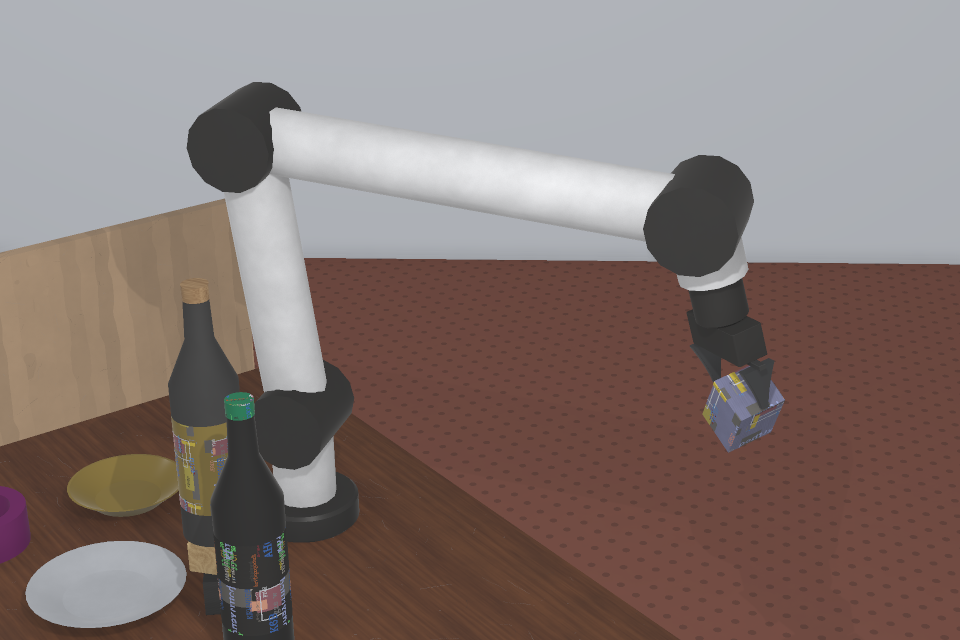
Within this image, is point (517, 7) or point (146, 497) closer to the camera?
point (146, 497)

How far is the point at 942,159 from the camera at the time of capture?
4.37m

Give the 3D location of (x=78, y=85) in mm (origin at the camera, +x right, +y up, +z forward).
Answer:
(-1051, 614, 4447)

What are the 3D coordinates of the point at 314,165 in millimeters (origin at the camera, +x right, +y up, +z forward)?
(-180, 168, 1849)

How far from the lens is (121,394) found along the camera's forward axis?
2.47 metres

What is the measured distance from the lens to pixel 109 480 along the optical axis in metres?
2.17

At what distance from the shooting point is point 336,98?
4.41 metres

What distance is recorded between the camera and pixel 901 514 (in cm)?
332.9

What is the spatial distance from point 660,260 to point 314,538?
57.6cm

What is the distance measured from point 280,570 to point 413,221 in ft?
9.22

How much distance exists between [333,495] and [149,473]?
0.889 ft

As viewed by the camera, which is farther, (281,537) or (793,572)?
(793,572)

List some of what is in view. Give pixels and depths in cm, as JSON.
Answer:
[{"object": "box", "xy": [740, 411], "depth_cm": 181.3}, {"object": "bottle", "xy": [199, 412], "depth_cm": 181.3}]

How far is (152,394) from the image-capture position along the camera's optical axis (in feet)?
8.21

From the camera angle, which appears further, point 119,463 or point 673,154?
point 673,154

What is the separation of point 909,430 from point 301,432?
2016mm

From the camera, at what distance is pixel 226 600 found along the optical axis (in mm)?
1786

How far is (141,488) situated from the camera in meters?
2.15
